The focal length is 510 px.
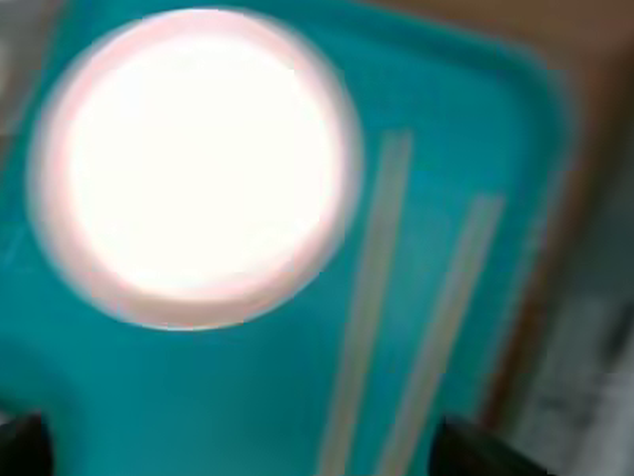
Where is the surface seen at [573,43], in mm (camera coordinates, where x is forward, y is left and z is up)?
(312, -140, 108)

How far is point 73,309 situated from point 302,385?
5.76 inches

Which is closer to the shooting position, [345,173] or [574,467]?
[574,467]

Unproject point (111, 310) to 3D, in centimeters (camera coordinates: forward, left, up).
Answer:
(29.6, 12.4, -4.4)

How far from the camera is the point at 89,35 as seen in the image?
0.31 metres

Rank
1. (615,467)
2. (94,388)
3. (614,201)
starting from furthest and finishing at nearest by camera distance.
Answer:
(94,388) > (614,201) > (615,467)

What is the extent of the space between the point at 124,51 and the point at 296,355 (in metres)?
0.21

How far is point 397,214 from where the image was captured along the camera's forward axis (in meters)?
0.30

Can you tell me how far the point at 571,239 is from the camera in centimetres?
27.9

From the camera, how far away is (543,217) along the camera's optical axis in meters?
0.29

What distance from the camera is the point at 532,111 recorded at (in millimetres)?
304

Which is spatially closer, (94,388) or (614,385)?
(614,385)

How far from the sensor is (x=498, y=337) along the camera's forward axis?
11.07 inches

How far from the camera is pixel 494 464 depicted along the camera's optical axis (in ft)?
0.25

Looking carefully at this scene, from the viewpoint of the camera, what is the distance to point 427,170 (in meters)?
0.30

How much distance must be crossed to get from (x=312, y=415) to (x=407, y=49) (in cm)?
21.6

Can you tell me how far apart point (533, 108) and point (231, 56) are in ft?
0.57

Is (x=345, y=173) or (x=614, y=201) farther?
(x=345, y=173)

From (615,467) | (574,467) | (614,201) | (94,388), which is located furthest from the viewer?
(94,388)

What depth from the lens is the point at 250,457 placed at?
285 millimetres

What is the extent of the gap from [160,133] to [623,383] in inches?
10.11

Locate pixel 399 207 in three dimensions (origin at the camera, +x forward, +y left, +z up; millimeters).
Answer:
(299, -45, 17)

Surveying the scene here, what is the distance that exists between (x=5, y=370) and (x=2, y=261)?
0.07 meters
